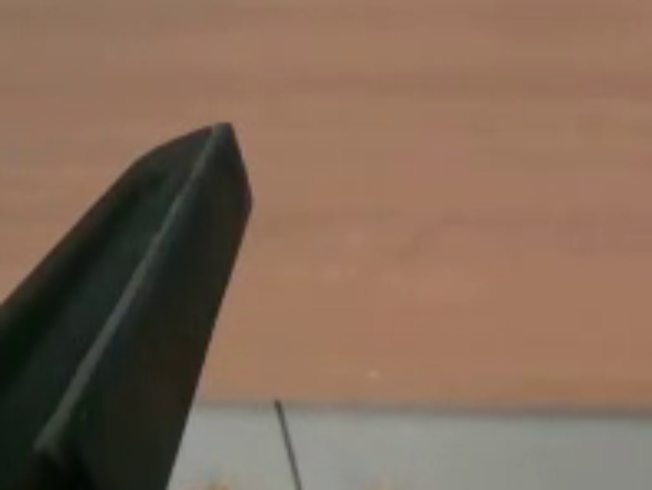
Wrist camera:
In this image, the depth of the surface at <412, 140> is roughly 0.61 meters.
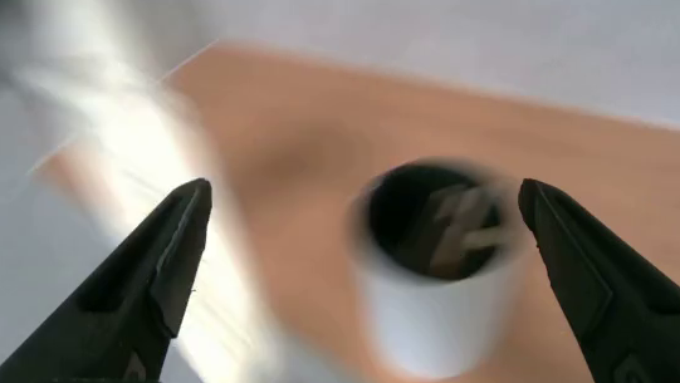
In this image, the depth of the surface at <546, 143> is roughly 0.72 meters.
